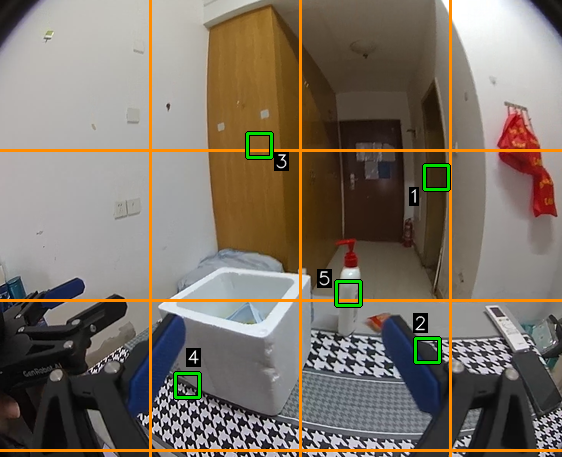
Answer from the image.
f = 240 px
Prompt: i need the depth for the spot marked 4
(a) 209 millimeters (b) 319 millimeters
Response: b

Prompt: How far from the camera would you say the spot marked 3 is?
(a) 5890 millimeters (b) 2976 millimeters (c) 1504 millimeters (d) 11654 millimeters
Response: c

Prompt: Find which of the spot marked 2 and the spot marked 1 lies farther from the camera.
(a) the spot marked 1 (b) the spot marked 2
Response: a

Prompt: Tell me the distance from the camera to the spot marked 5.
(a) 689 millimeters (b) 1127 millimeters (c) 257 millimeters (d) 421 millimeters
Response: d

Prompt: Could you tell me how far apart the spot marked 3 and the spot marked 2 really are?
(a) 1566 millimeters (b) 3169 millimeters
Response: a

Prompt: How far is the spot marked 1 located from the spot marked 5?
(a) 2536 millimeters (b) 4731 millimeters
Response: a

